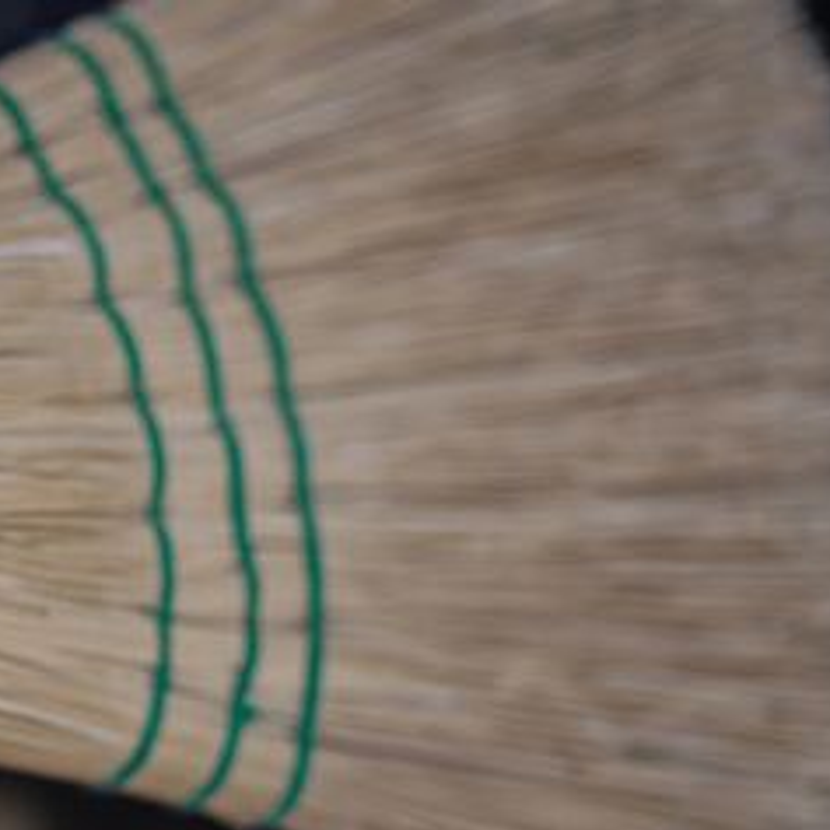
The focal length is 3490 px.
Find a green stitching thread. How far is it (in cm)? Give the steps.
Location: (278, 383)
Endpoints: (124, 12), (299, 803)
Apparent size = √((299 - 124)² + (803 - 12)²) = 810 px
True size ≈ 20.5 cm
Depth = focal length × true size / apparent size = 3490 × 20.5 / 810 = 88.3 cm
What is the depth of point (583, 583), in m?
0.909
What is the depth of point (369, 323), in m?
0.897
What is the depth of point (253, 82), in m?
0.912
